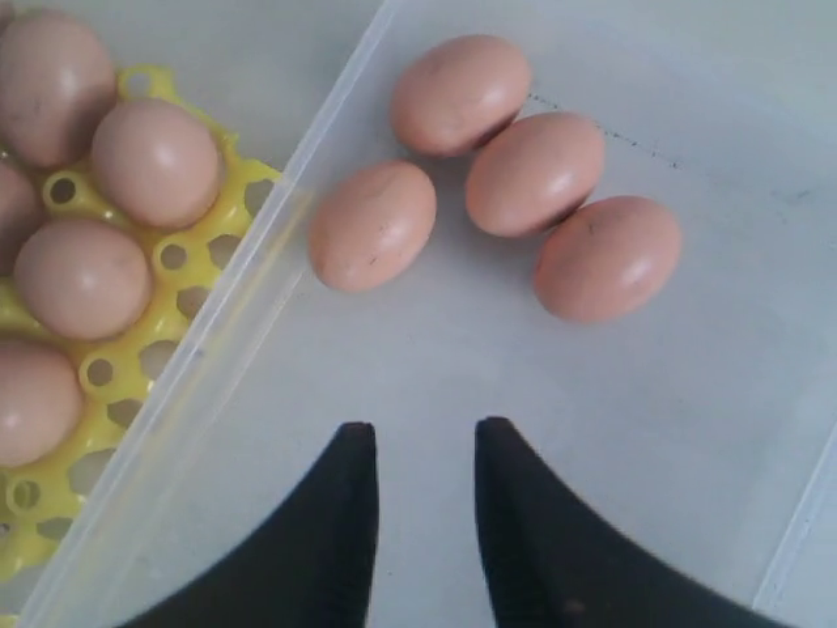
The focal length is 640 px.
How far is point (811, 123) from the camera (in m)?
0.280
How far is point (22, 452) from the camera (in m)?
0.222
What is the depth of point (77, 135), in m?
0.229
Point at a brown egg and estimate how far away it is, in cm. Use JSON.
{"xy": [373, 221], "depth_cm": 23.8}
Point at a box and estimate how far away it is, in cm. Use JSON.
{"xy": [684, 415], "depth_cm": 26.4}
